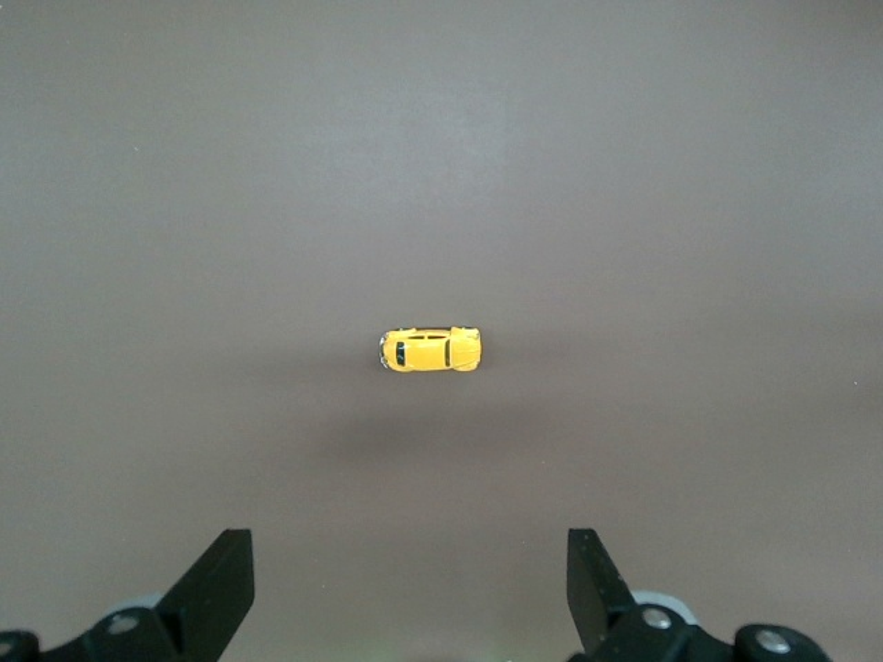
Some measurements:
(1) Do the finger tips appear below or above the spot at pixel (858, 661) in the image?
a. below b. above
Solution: b
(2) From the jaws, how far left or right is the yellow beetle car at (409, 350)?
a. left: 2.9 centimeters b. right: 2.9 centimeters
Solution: a
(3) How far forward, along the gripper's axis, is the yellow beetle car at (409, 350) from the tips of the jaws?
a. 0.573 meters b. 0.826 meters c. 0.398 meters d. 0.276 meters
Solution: c
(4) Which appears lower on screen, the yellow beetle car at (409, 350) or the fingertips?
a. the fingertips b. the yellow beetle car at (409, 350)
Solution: a
